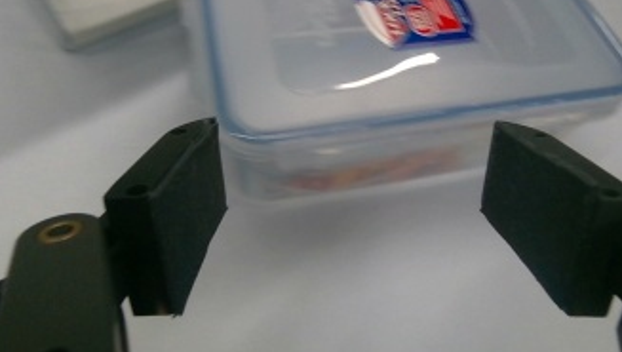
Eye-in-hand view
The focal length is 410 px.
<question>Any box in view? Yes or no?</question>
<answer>yes</answer>
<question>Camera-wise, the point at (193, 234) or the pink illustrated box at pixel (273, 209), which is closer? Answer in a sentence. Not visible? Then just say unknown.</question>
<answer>unknown</answer>
